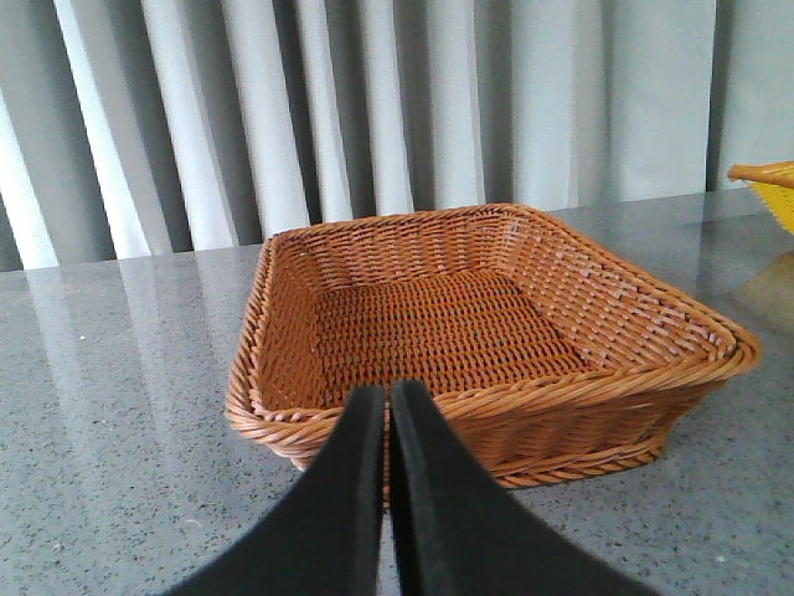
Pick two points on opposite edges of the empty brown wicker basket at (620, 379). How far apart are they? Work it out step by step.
Physical size: about 25.3 cm
Edges: (245, 323), (753, 367)
Size in pixels = sqrt((753 - 245)^2 + (367 - 323)^2) = 510 px
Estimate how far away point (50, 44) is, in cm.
68.2
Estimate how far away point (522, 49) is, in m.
0.713
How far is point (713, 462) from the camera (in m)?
0.298
